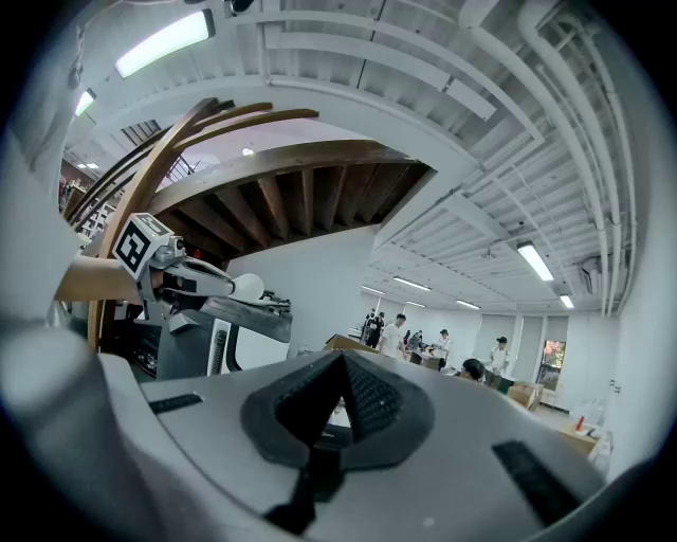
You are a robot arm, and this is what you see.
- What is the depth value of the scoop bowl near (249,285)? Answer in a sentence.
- The estimated depth of the scoop bowl near (249,285) from the camera is 24 cm.
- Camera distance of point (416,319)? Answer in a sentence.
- The camera is separated from point (416,319) by 617 cm.
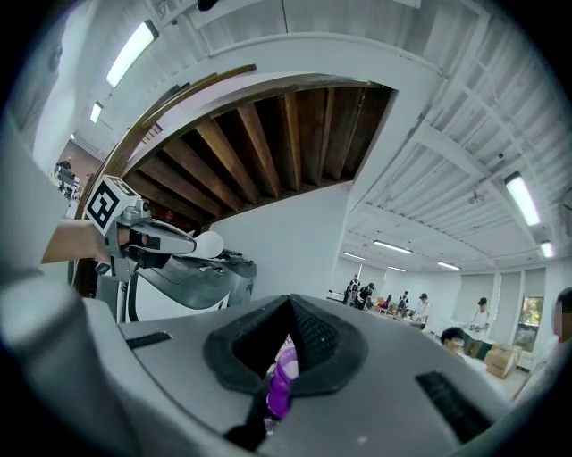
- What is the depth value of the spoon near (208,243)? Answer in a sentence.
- The estimated depth of the spoon near (208,243) from the camera is 22 cm.
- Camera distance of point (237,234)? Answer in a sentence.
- The camera is separated from point (237,234) by 171 cm.
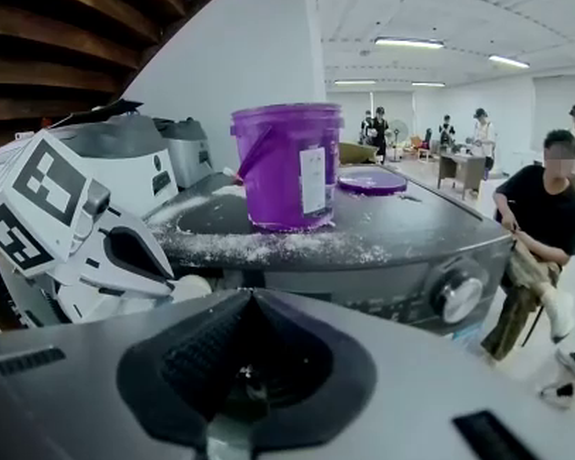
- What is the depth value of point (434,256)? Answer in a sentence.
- The estimated depth of point (434,256) from the camera is 23 cm.
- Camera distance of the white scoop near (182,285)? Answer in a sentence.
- The camera is separated from the white scoop near (182,285) by 22 cm.
